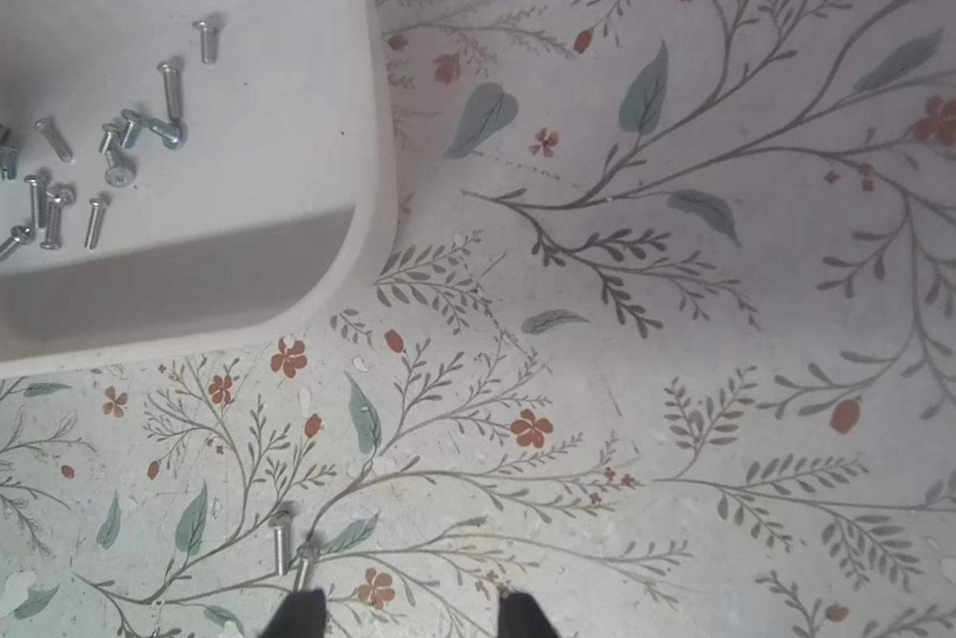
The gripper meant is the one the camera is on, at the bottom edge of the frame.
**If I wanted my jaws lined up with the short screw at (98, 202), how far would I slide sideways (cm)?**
Should be 15.0 centimeters to the left.

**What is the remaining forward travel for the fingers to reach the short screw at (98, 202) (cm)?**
Approx. 18.8 centimeters.

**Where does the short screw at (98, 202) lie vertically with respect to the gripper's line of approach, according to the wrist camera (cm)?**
You need 2.1 centimeters up.

